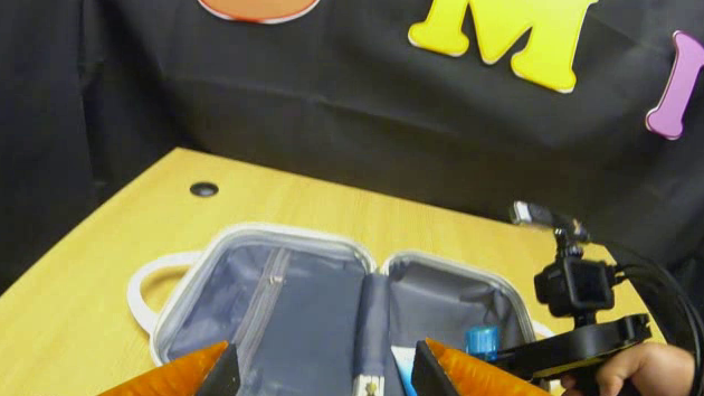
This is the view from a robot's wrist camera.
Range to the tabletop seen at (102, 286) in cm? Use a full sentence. The tabletop seen at (102, 286) is at a depth of 36.3 cm.
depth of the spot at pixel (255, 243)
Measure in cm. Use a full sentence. In this image, the depth of the spot at pixel (255, 243) is roughly 44.1 cm.
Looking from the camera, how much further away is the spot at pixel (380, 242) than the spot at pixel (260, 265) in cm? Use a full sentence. The spot at pixel (380, 242) is farther from the camera than the spot at pixel (260, 265) by 18.9 cm.
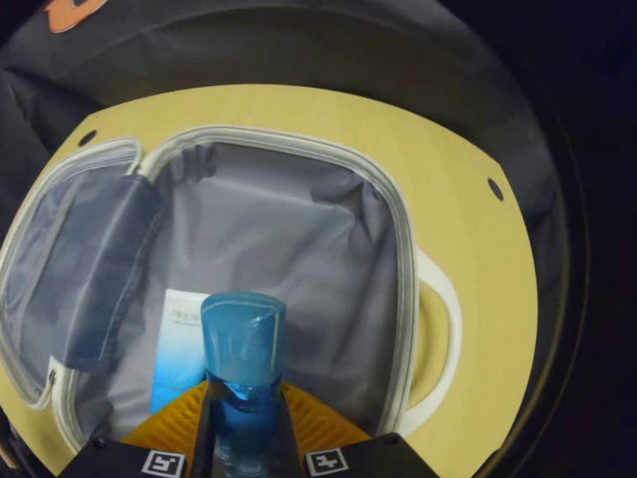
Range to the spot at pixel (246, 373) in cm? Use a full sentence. The spot at pixel (246, 373) is at a depth of 10.1 cm.
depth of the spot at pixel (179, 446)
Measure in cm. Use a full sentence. In this image, the depth of the spot at pixel (179, 446) is roughly 5.7 cm.
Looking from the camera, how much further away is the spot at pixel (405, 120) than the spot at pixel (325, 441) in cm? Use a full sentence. The spot at pixel (405, 120) is farther from the camera than the spot at pixel (325, 441) by 34.7 cm.
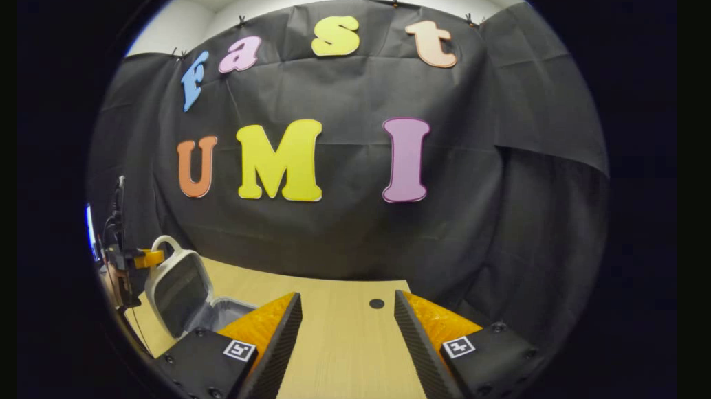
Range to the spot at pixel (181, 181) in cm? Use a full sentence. The spot at pixel (181, 181) is at a depth of 70.6 cm.
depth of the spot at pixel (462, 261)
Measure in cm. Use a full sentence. In this image, the depth of the spot at pixel (462, 261) is roughly 83.9 cm.
